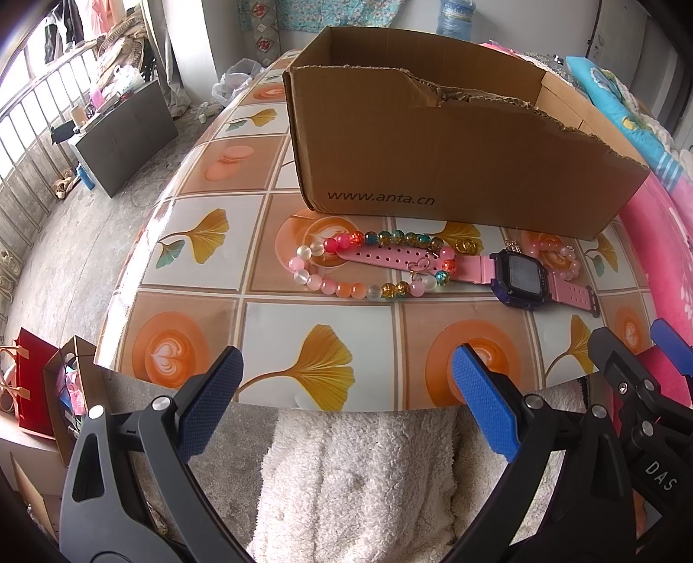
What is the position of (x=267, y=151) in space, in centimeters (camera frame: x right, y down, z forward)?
(-8.4, -12.8, 24.5)

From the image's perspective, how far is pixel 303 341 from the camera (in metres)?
0.153

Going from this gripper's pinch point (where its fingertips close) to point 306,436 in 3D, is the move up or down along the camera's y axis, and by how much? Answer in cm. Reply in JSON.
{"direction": "down", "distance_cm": 6.8}

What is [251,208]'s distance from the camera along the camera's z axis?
205 mm

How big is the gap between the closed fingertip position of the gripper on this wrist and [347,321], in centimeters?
3.0

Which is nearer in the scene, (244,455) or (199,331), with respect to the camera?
(199,331)

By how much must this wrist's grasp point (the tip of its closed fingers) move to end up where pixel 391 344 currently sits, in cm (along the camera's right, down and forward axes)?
(2.5, 0.6, 2.2)

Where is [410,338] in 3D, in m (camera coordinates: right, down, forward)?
(0.037, 0.037, 0.154)

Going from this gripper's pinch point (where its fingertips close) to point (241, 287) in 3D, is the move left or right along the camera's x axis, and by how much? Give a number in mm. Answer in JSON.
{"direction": "left", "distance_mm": 72}

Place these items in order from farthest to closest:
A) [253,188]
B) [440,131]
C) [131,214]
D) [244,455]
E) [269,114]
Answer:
[131,214] → [244,455] → [269,114] → [253,188] → [440,131]

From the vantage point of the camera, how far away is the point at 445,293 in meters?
0.169

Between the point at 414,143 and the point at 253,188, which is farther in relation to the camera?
the point at 253,188

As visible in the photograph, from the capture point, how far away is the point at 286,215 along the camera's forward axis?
0.661 feet

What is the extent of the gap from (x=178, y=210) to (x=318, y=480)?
24.6cm

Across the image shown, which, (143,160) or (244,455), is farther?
(143,160)

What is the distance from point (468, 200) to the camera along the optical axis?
176 millimetres

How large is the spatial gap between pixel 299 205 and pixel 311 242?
0.040 m

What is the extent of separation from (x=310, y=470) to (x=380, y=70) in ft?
0.750

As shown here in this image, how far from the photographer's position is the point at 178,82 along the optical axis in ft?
3.748

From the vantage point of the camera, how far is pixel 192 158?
0.247 meters

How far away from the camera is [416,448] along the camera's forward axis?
13.9 cm

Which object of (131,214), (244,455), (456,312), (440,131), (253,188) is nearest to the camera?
(440,131)

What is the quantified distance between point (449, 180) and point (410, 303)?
8.6 centimetres

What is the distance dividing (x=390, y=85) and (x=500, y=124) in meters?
0.067

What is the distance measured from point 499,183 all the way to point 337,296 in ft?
0.449

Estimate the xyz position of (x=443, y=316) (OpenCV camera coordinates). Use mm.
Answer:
(60, 26, 161)

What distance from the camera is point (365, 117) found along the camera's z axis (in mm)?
126
